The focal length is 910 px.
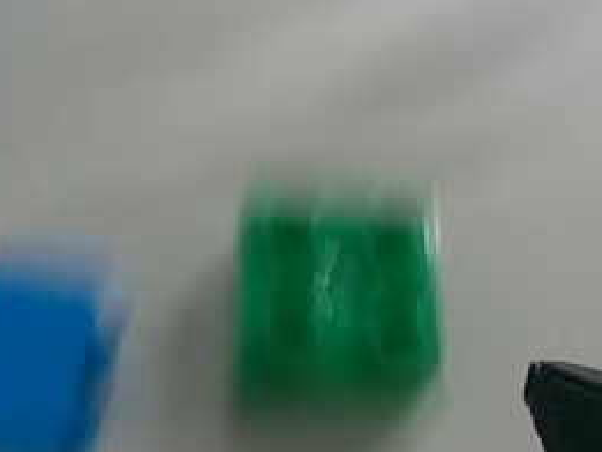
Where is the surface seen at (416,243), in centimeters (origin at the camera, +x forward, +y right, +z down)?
(16.2, 1.9, 0.3)

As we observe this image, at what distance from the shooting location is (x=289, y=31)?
0.20 meters

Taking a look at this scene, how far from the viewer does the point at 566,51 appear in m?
0.20

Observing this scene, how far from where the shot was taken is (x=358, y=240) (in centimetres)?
16.1

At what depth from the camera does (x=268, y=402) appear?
153mm

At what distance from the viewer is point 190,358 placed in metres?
0.16

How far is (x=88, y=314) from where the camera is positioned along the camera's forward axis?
0.493ft

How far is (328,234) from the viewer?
162 mm

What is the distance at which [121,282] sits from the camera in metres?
0.16

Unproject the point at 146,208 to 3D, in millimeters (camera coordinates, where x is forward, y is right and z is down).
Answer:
(171, -29, -3)

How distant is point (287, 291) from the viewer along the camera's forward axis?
0.15m
